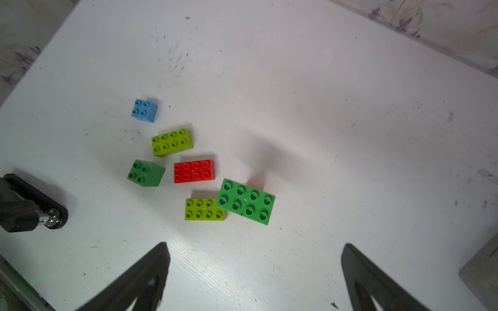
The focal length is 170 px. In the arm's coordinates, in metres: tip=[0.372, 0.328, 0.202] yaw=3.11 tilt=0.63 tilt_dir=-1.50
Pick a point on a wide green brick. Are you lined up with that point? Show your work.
Wide green brick: pixel (249, 202)
Spot straight below the gripper: (259, 218)
Offset right in the image: about -0.011 m
Offset up in the image: about 0.016 m
Image right, in the arm's axes = (cos(yaw), sin(yaw)) = (cos(3.11), sin(3.11)) = (-1.000, 0.032)
Image up, in the arm's axes = (-sin(yaw), cos(yaw)) = (-0.032, -1.000)
Move = offset right * image right + offset up * image up = -0.011 * (-1.000, 0.032) + 0.016 * (-0.032, -1.000) = (0.010, -0.016) m
Target = tip + move = (0.372, 0.328) + (0.010, -0.016) = (0.382, 0.312) m
Length of the move = sqrt(0.010^2 + (-0.016)^2) = 0.019 m
Lined up (within 0.02 m)? 0.019 < 0.02, so yes
